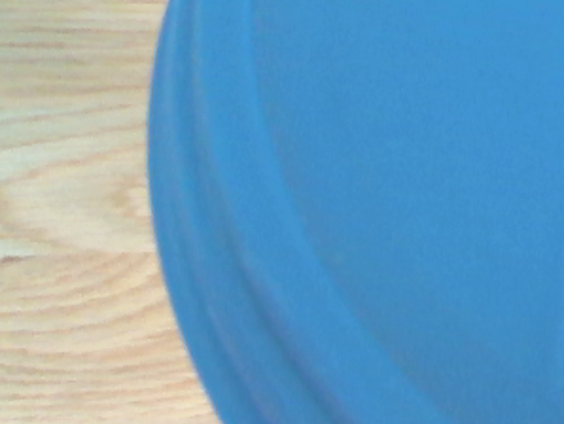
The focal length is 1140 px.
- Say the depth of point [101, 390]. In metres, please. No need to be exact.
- 0.31 m
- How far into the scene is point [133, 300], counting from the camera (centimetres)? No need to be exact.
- 32 cm
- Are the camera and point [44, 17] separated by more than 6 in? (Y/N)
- Y
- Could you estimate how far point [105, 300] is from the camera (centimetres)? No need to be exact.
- 33 cm
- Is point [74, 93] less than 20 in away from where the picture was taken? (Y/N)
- Y
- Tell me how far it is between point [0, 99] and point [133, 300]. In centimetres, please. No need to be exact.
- 8 cm
